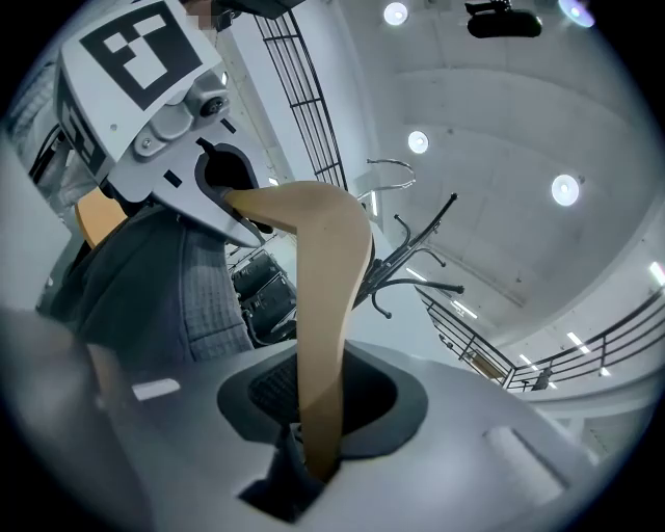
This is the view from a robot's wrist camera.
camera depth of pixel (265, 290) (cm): 275
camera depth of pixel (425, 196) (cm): 414
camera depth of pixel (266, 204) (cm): 11
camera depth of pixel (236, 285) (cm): 276
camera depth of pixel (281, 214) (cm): 11
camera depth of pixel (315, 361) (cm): 9
